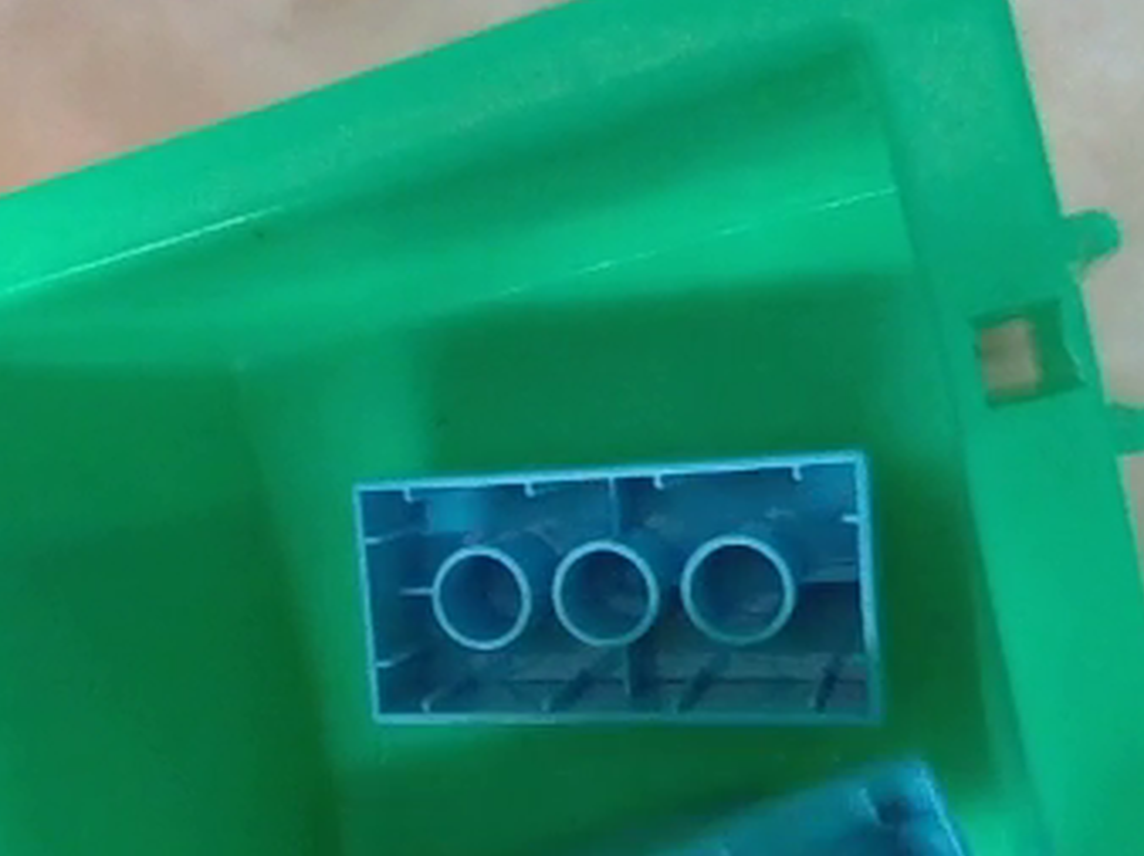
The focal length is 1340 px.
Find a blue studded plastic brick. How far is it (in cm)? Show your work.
Pixel: (688, 590)
Opposite edges: (367, 617), (871, 585)
Size in the image = √((871 - 367)² + (617 - 585)²) = 505 px
Real size ≈ 6.3 cm
Depth = focal length · real size / size in the image = 1340 · 6.3 / 505 = 16.7 cm
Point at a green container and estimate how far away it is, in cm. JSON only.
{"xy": [89, 387], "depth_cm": 16.8}
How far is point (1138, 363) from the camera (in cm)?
16.3
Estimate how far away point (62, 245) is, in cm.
12.3
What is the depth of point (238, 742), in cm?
18.4
